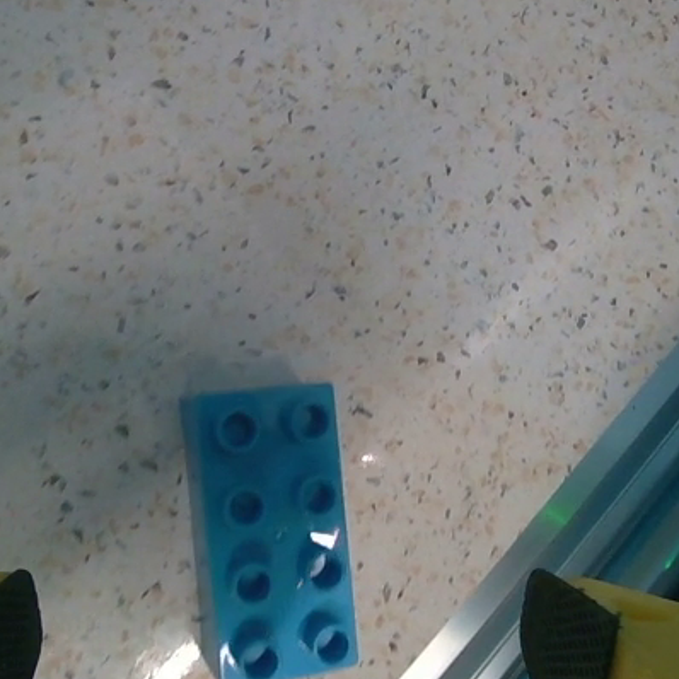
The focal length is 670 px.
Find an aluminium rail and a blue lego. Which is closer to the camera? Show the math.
Aluminium rail: at (615, 470), depth ≈ 19.6 cm
Blue lego: at (270, 538), depth ≈ 14.1 cm
Compare the depths: 14.1 < 19.6
Answer: blue lego
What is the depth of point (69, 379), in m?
0.149
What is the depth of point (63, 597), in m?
0.147
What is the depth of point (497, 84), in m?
0.186
